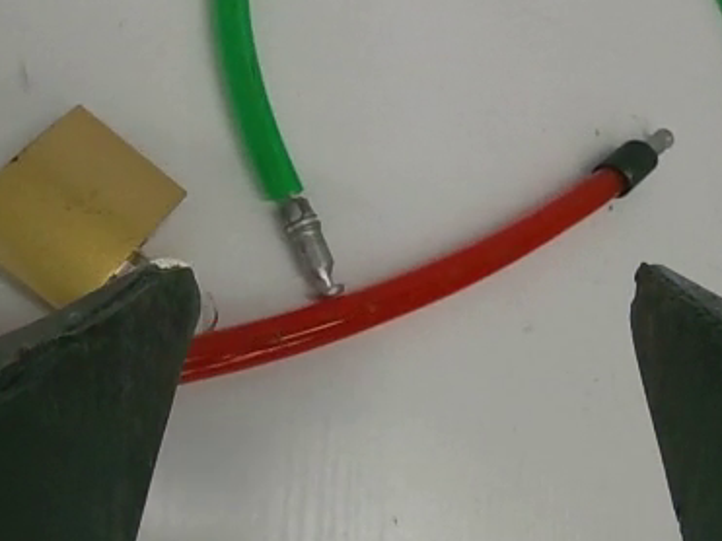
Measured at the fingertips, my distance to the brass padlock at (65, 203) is 103 mm.
